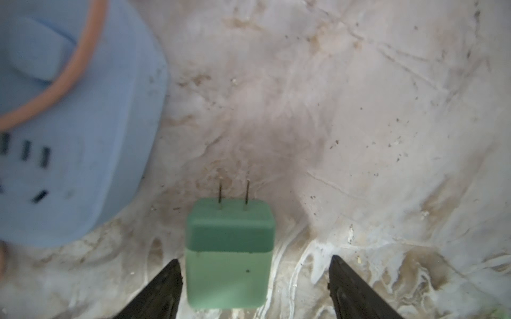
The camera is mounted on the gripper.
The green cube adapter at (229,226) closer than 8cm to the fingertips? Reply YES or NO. YES
